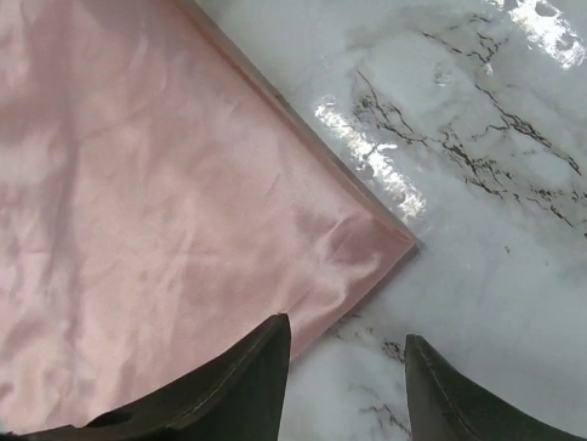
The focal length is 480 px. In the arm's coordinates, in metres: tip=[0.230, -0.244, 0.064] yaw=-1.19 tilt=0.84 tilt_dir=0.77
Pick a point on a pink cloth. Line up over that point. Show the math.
Pink cloth: at (154, 213)
Spot straight below the gripper: (390, 320)
Gap right in the picture ≈ -0.119 m
Gap up in the picture ≈ 0.045 m
Picture right, in the arm's axes = (cos(yaw), sin(yaw)) = (cos(-1.19), sin(-1.19)) = (0.372, -0.928)
Picture up, in the arm's axes = (-sin(yaw), cos(yaw)) = (0.928, 0.372)
Move = gap right × picture right + gap up × picture up = -0.119 × (0.372, -0.928) + 0.045 × (0.928, 0.372) = (-0.003, 0.127) m
New position = tip + move = (0.230, -0.244) + (-0.003, 0.127) = (0.227, -0.117) m
Distance to move = √((-0.003)² + 0.127²) = 0.127 m
Lined up before the move (within 0.02 m)? 0.127 ≥ 0.02, so no
